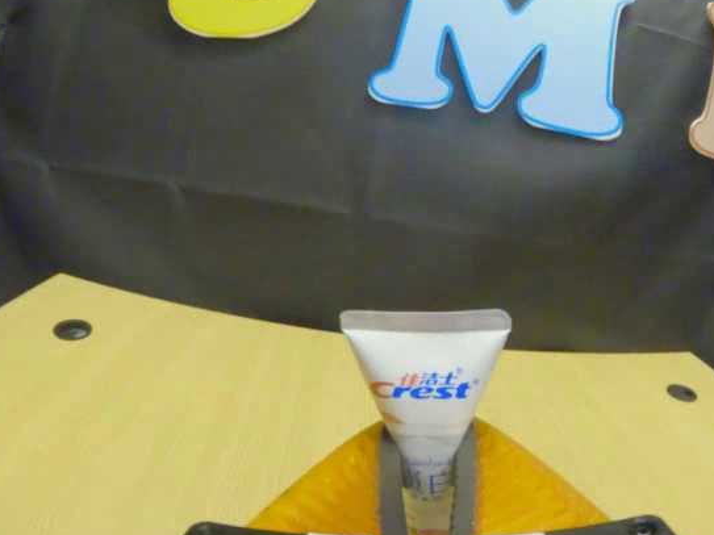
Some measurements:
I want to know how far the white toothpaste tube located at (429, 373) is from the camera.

10.2cm

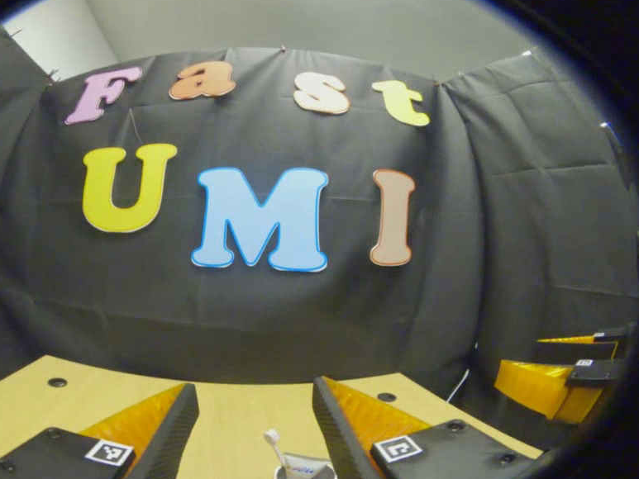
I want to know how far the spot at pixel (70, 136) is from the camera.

47.6cm

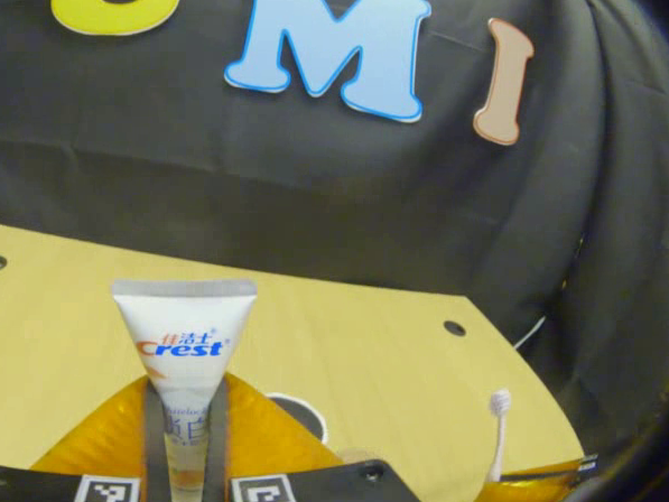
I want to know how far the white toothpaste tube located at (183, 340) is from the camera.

9.7cm

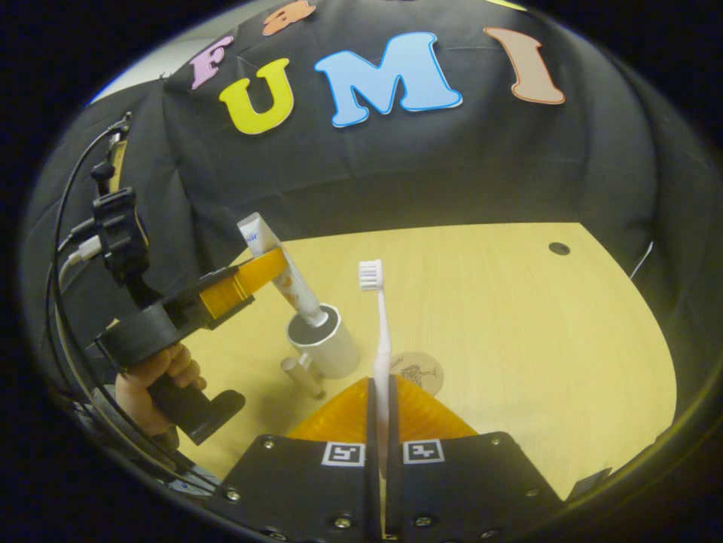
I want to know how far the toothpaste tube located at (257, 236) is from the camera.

21.0cm

